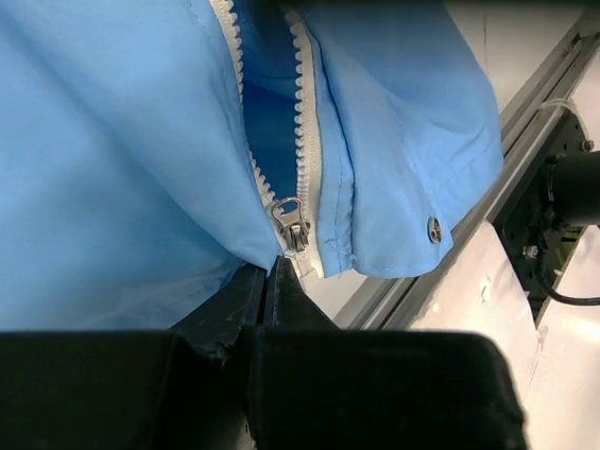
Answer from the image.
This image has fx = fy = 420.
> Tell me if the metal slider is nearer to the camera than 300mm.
Yes.
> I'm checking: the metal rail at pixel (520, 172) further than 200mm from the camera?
Yes.
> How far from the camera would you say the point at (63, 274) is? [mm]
134
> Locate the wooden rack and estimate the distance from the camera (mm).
No wooden rack in view.
